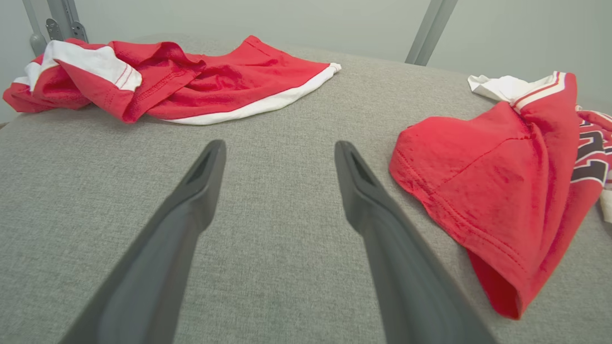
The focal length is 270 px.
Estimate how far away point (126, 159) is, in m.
0.227
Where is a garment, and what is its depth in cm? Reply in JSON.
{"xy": [139, 80], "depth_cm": 26.0}
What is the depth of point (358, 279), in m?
0.178
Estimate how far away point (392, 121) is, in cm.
30.3
